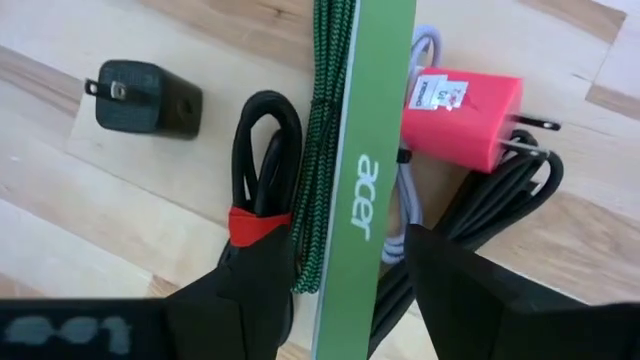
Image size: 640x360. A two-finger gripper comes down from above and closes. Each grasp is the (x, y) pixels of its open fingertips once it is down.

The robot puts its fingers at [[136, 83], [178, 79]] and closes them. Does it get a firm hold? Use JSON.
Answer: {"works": false, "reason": "too_narrow"}

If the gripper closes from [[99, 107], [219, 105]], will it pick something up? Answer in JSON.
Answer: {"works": true}

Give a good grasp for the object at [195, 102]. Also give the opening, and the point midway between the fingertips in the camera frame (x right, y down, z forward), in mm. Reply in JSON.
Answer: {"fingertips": [[161, 169], [165, 39]], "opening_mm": 65, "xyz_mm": [-80, -40, 163]}

